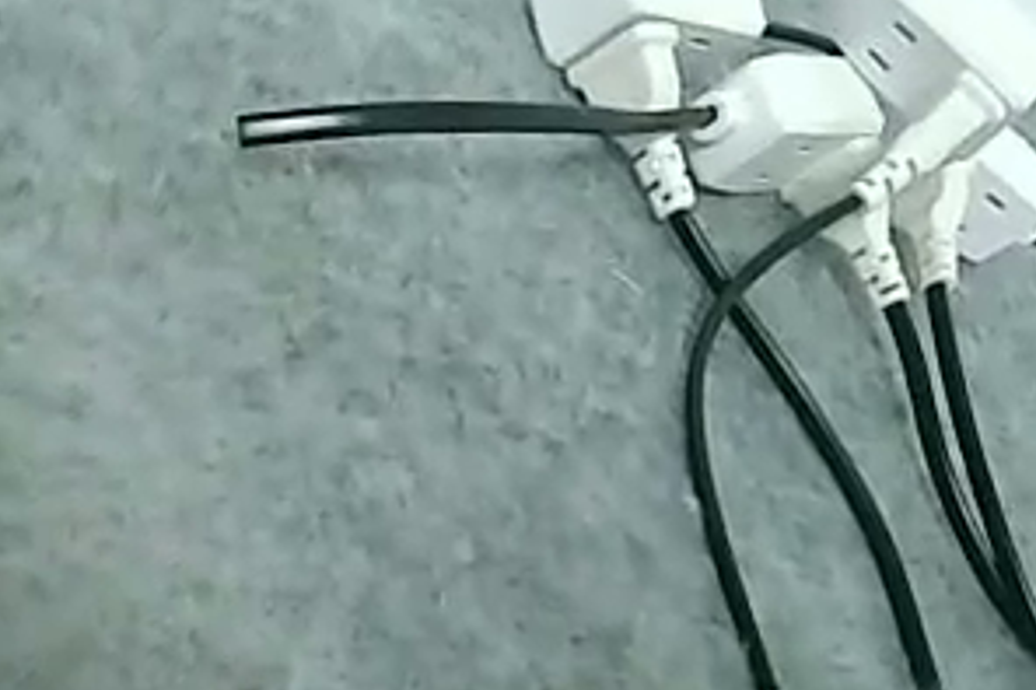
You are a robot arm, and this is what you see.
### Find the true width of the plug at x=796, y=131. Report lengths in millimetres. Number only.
32

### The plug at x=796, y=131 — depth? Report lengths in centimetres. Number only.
35.1

